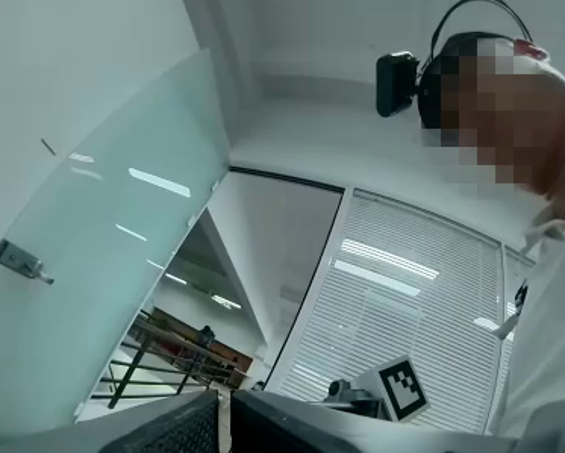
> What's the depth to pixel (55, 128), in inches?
about 20in
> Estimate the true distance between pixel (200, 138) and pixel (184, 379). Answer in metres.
about 2.82m
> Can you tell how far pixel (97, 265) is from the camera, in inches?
about 30in
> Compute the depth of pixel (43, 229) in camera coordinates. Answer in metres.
about 0.49m
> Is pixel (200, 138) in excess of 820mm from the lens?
yes
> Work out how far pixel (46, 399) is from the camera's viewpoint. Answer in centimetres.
about 46cm
